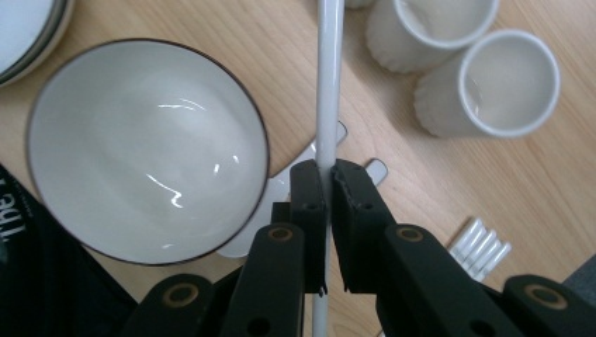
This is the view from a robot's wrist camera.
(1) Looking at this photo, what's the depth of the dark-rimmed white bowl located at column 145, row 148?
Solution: That's 19.7 centimetres.
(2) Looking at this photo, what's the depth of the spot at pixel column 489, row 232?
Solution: That's 25.0 centimetres.
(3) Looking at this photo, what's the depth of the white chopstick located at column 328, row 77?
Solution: That's 9.1 centimetres.
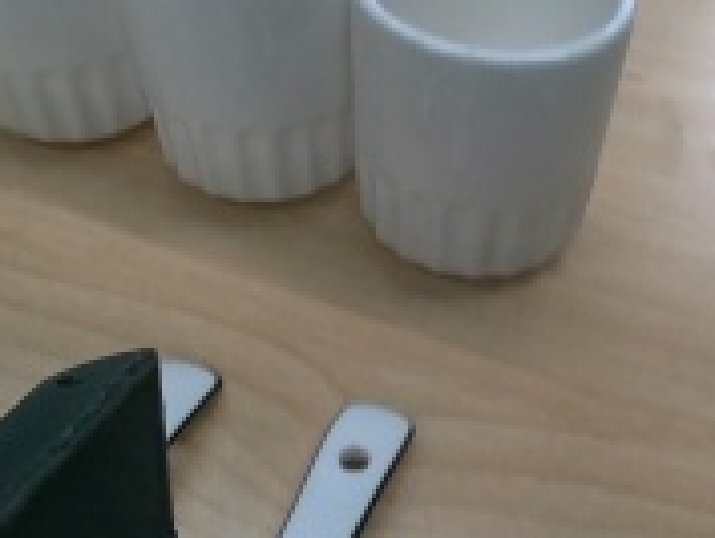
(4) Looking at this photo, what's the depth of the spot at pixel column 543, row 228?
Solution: That's 21.7 centimetres.
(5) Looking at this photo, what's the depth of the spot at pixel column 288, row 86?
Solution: That's 22.0 centimetres.
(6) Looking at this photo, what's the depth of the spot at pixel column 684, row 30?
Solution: That's 31.5 centimetres.
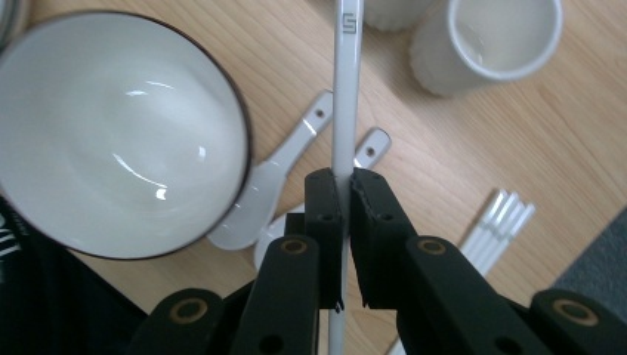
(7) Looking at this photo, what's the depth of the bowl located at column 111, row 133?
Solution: That's 18.6 centimetres.
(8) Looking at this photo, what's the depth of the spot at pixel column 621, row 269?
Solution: That's 94.4 centimetres.
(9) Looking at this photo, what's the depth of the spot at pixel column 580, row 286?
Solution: That's 94.3 centimetres.
